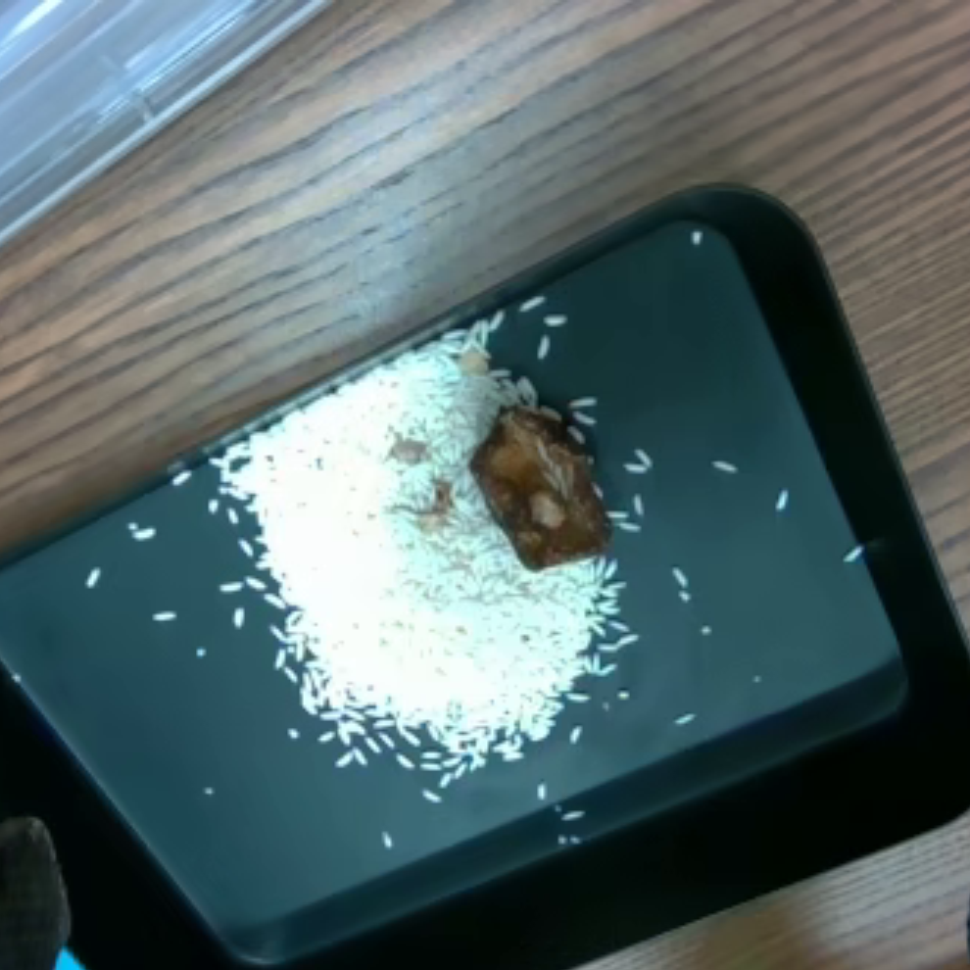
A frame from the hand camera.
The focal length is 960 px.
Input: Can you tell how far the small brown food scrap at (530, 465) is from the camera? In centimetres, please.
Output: The small brown food scrap at (530, 465) sits about 24.8 centimetres away.
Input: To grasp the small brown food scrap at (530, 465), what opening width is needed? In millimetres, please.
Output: 29 millimetres wide.
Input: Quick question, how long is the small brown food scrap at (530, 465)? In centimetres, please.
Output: Maybe 4.3 centimetres.
